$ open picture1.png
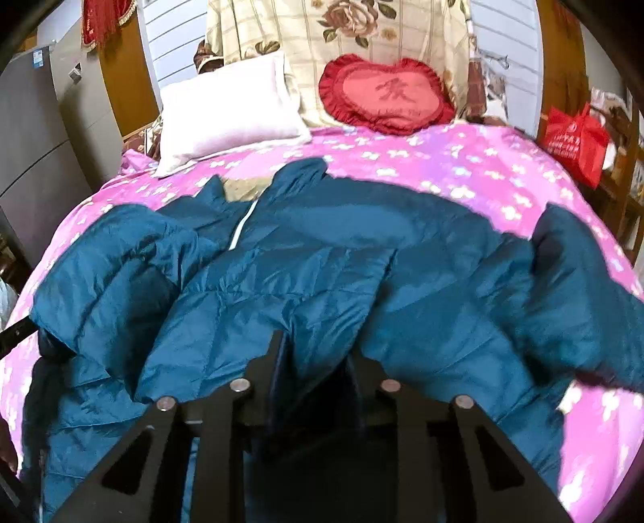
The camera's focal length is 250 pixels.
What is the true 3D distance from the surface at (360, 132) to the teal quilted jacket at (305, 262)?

About 65.0 cm.

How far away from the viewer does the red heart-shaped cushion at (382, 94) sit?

About 59.6 cm.

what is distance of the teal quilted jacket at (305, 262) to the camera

About 16.2 cm.

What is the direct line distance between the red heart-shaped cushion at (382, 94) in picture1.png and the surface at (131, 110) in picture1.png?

About 119.3 cm.

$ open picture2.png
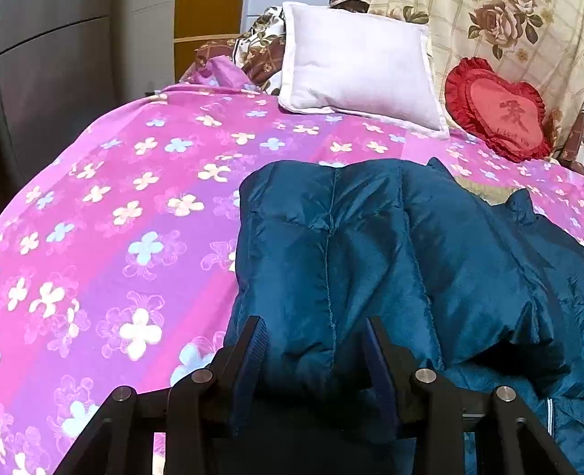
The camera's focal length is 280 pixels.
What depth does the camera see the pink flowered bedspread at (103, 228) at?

About 26.0 cm.

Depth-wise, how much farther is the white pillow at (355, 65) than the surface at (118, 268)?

About 30.3 cm.

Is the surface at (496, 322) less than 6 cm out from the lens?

No.

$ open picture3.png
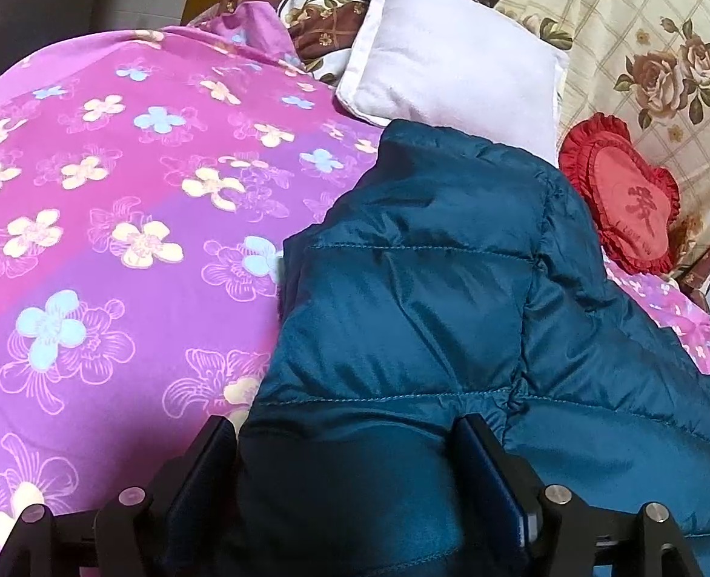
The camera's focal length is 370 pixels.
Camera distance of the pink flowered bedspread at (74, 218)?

About 16.6 cm.

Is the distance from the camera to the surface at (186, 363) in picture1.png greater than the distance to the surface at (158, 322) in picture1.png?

No.

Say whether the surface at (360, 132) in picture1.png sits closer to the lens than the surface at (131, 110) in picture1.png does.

Yes.

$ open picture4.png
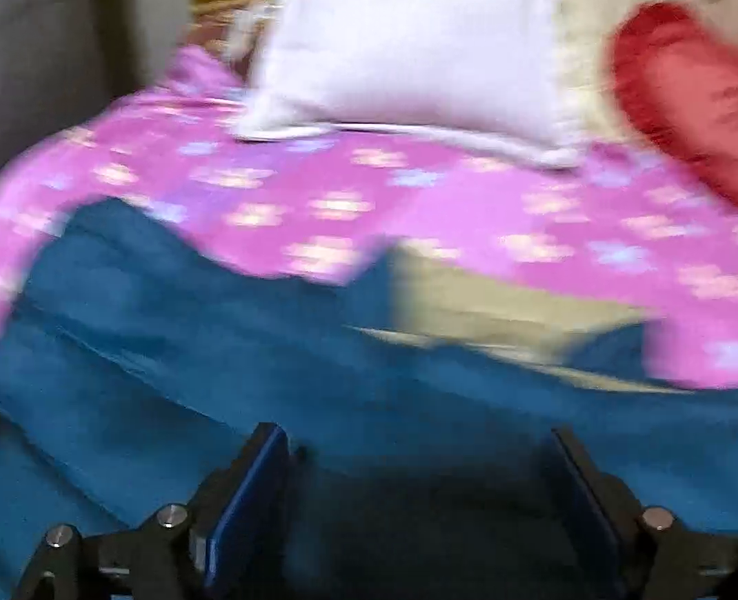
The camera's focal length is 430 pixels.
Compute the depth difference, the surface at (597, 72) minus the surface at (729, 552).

About 48.7 cm.

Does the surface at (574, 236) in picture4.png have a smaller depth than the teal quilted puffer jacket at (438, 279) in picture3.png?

No.

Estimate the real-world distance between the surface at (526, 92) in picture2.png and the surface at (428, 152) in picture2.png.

About 69.1 cm.

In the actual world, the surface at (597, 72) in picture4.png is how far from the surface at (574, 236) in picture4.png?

About 42.7 cm.

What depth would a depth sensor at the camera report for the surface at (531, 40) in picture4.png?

About 42.9 cm.

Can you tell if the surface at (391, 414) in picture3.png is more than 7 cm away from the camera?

Yes.

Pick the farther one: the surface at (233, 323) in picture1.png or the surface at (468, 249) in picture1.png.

The surface at (468, 249) in picture1.png.

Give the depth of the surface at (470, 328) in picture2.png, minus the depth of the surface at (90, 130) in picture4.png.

-37.1 cm.

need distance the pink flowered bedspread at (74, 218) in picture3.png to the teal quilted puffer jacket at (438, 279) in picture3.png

About 19.6 cm.

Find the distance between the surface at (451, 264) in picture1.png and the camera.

About 18.3 cm.

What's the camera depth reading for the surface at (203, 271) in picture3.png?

About 18.0 cm.

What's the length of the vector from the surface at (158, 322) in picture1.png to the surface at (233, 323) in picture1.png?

About 7.2 cm.

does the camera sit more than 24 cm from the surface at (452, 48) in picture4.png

Yes.

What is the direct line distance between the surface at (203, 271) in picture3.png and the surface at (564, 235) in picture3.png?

About 17.5 cm.

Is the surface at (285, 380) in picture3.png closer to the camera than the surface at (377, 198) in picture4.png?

Yes.

